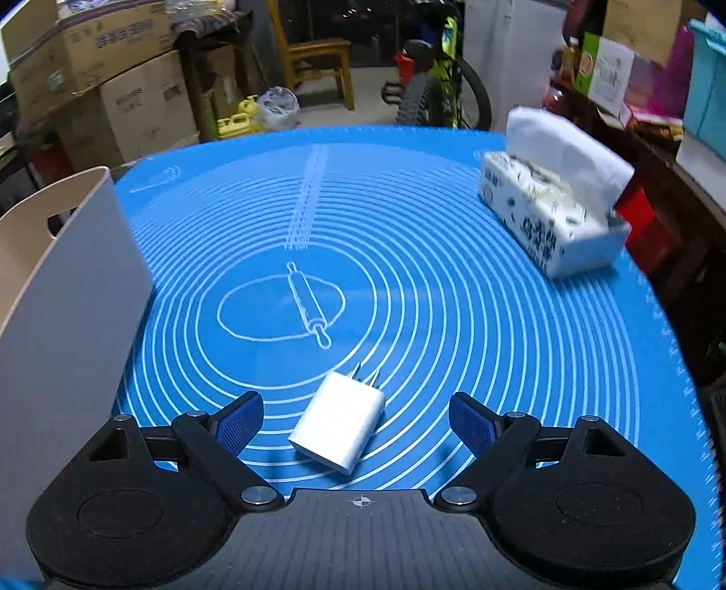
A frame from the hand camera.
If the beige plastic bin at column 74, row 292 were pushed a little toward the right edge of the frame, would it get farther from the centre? No.
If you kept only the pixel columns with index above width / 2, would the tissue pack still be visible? Yes.
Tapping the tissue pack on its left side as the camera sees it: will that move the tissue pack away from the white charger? Yes.
